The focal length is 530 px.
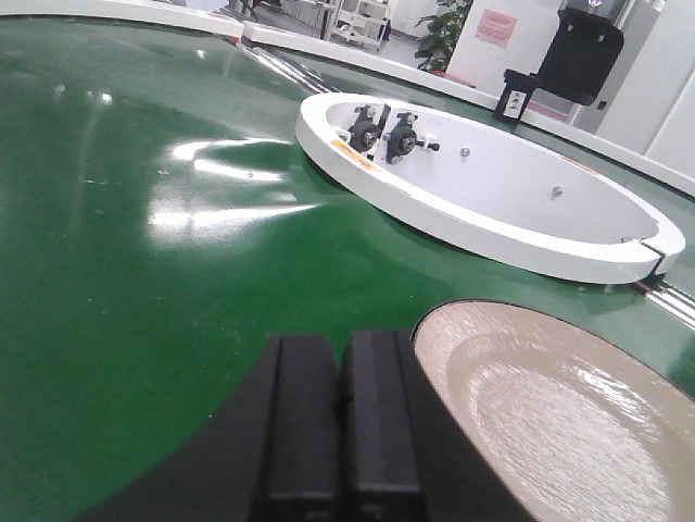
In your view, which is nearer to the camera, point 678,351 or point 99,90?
point 678,351

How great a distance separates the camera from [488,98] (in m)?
1.537

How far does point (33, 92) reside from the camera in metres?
0.609

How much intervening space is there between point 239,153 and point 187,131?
74 millimetres

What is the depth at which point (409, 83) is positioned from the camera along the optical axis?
1556mm

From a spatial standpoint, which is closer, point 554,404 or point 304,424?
point 304,424

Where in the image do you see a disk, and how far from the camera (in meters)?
[554, 420], 0.347 meters

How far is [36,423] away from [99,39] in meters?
0.824

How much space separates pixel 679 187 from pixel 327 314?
4.135 feet

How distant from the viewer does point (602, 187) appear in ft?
3.204

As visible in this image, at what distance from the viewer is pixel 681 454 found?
0.340 meters

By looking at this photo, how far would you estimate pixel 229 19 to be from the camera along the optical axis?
1328 millimetres

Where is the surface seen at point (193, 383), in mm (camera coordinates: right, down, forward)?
(-80, 81, 303)

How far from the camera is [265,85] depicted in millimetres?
987

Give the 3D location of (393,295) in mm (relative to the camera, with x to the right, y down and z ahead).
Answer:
(50, 48, 460)

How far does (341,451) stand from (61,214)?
1.291 ft

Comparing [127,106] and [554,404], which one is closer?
[554,404]

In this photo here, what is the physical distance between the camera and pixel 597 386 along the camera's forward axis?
0.379m
